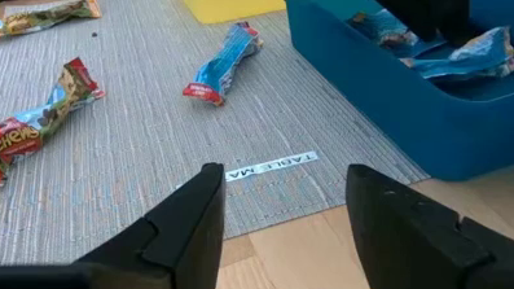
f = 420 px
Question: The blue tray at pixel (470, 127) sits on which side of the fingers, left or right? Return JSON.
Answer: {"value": "right"}

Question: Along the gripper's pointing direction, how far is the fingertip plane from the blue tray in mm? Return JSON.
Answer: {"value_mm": 121}

